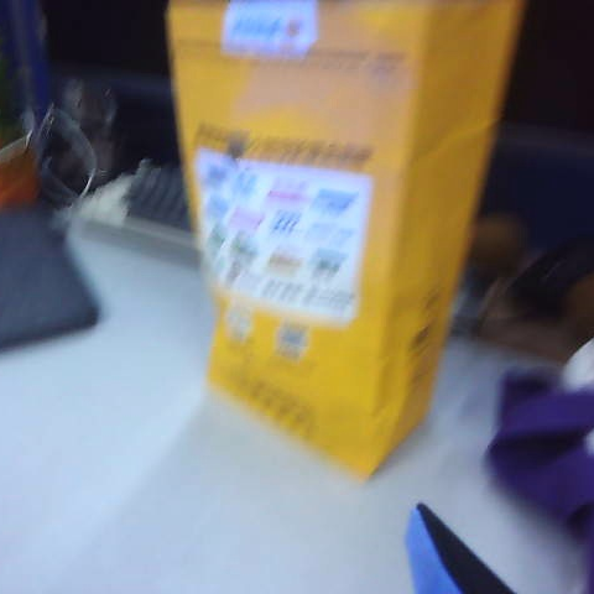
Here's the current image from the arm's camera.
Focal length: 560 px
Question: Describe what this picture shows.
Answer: A blurry view of a yellow paper bag or package standing on a pale surface, with a dark flat object to the left, something purple to the right and clutter behind.

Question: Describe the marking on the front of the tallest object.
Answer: It has a white rectangular panel covered with small, colourful, blurred logos or text.

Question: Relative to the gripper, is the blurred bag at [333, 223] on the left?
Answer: no

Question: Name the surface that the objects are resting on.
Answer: A white or pale grey tabletop

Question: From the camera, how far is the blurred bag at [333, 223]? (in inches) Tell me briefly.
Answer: Maybe 12.0 in.

